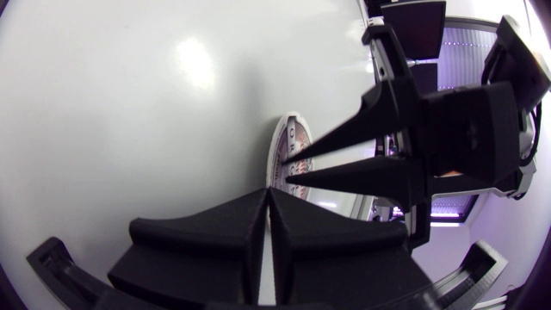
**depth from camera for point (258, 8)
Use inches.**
Somewhere near 5.2 inches.

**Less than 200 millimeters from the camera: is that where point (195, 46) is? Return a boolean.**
true

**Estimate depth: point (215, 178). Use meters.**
0.104 meters from the camera.

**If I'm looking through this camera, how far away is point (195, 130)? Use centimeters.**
9.4 centimeters.

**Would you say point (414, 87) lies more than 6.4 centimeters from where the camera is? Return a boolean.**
true

